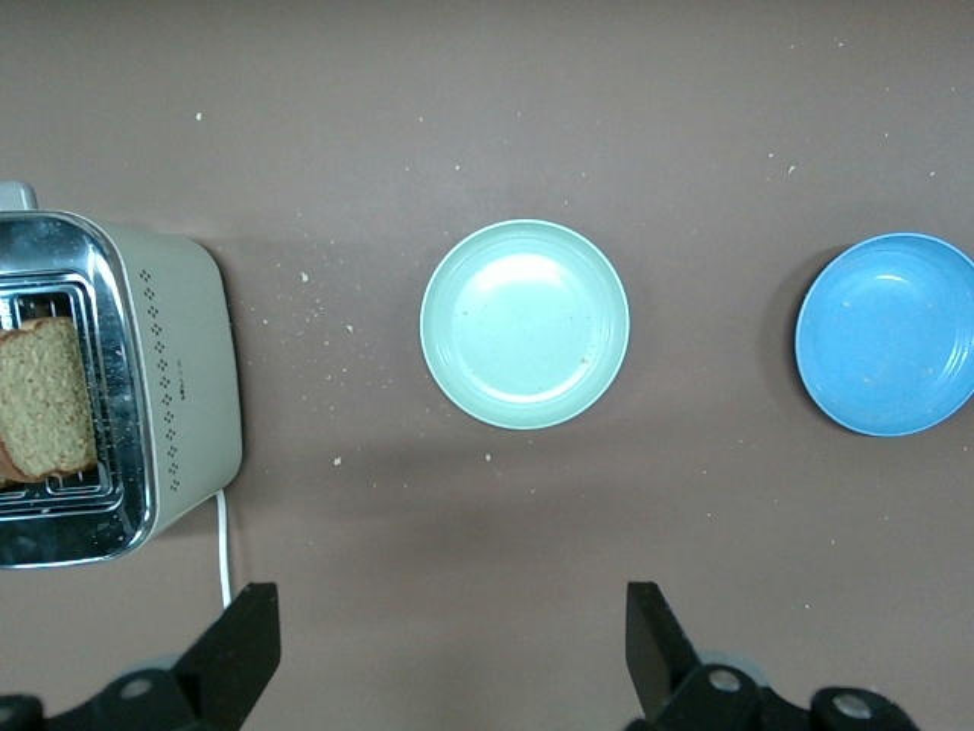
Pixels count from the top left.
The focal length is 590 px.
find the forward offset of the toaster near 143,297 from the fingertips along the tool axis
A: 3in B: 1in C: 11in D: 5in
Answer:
C
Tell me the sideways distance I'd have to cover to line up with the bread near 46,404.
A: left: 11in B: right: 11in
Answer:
A
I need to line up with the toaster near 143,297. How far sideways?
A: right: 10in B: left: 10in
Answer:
B
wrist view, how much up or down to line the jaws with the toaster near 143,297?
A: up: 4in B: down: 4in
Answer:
A
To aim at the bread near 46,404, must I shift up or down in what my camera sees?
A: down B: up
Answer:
B
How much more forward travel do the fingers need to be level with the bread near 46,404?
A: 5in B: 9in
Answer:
B
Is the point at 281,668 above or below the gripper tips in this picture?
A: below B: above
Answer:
A
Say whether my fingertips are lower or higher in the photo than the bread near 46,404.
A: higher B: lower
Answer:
B
